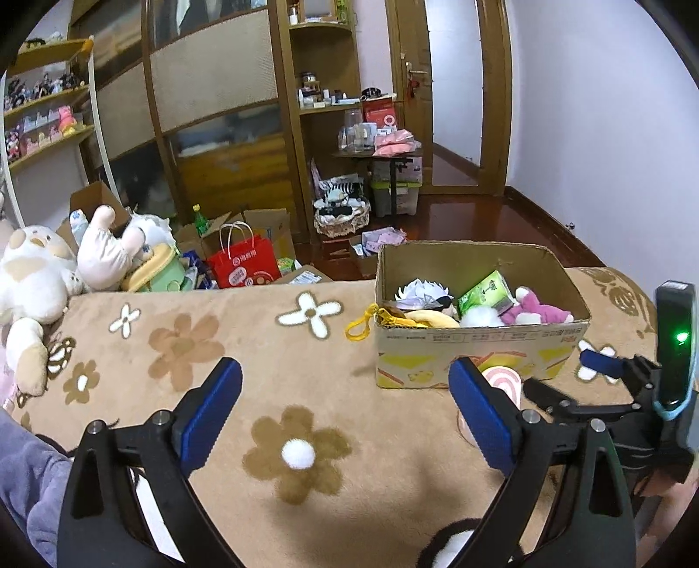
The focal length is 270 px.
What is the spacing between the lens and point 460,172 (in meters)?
1.803

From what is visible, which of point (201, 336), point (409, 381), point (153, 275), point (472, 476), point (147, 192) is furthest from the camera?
point (147, 192)

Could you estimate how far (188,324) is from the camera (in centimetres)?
40.7

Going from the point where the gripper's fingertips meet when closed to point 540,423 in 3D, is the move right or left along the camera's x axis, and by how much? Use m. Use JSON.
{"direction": "right", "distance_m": 0.061}

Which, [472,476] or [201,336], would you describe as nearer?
[472,476]

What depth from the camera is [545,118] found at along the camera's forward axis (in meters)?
1.144

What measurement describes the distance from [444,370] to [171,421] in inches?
10.15

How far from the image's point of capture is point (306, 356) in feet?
1.129

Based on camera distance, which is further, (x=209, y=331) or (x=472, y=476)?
(x=209, y=331)

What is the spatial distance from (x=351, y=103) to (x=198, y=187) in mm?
904

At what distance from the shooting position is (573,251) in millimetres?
1193

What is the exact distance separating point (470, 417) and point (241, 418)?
0.915 ft

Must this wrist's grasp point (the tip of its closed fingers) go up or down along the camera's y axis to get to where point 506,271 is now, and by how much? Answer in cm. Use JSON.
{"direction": "up", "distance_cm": 5.4}

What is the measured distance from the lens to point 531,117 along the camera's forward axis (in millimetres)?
1288

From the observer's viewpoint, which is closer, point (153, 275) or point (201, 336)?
point (201, 336)

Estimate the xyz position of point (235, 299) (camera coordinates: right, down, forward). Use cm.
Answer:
(-19.3, 2.4, 44.4)

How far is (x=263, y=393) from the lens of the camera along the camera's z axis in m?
0.304

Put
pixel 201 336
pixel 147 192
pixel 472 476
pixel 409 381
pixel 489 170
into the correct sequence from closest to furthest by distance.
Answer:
pixel 472 476
pixel 409 381
pixel 201 336
pixel 147 192
pixel 489 170

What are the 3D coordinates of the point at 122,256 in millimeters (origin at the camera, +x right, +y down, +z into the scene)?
(-626, -81, 561)

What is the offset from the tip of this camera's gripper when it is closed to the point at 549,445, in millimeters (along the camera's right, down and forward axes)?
(58, 11, -80)

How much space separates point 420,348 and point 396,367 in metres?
0.042

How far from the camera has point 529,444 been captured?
54 mm

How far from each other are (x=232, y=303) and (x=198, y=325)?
0.238 feet

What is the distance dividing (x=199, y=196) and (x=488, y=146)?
6.477 ft

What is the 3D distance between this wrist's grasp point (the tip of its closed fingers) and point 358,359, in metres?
0.212

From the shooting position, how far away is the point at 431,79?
52.43 inches

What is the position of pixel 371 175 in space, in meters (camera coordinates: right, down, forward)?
(0.145, -0.624, 1.449)
